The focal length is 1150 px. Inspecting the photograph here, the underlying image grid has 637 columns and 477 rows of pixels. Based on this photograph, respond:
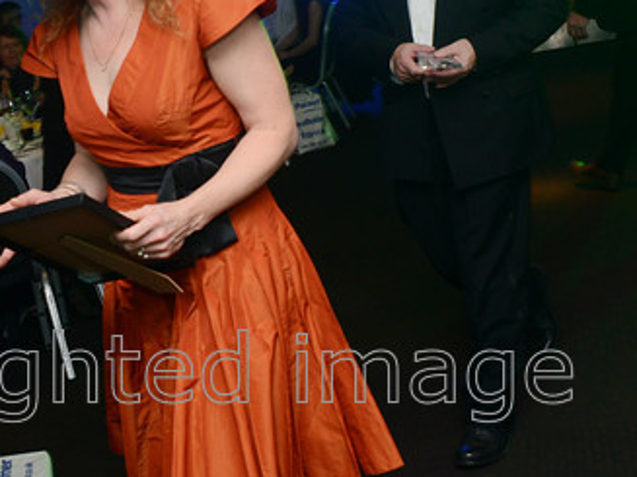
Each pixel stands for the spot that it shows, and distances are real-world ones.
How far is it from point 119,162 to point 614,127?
4.16 meters

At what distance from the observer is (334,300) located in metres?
4.67

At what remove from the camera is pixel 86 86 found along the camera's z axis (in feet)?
6.32

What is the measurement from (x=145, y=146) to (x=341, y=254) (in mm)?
3493

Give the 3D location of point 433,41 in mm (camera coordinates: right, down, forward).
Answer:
(300, -524, 3107)

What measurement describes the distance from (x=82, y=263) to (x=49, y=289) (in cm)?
248

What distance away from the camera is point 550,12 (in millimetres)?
3020

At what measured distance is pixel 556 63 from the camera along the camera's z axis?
416 inches

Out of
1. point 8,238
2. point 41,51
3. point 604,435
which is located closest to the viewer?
point 8,238

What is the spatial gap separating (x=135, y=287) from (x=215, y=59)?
0.44 m

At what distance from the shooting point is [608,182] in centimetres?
576

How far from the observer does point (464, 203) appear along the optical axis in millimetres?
3141

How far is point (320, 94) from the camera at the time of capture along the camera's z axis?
29.8ft

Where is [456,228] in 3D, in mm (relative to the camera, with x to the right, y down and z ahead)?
(365, -30, 3204)

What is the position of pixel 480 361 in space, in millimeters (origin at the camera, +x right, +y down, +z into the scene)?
(421, 324, 3205)

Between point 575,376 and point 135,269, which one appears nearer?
point 135,269

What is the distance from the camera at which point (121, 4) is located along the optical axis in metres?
1.89

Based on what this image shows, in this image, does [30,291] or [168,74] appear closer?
[168,74]

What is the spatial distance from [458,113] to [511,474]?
93 centimetres

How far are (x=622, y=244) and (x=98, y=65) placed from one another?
11.1 ft

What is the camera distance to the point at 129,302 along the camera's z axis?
2.03 m

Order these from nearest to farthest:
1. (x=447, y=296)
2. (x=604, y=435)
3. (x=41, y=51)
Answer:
(x=41, y=51)
(x=604, y=435)
(x=447, y=296)

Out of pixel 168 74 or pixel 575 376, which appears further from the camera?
pixel 575 376
